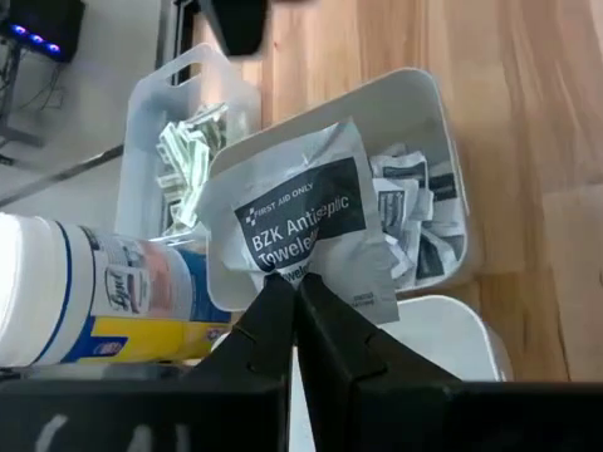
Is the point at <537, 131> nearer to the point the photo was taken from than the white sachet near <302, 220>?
no
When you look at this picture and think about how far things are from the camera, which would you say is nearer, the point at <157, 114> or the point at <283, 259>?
the point at <283, 259>
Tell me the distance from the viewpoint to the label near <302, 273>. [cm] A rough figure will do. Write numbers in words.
eleven centimetres
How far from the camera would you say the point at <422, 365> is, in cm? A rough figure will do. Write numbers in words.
six centimetres
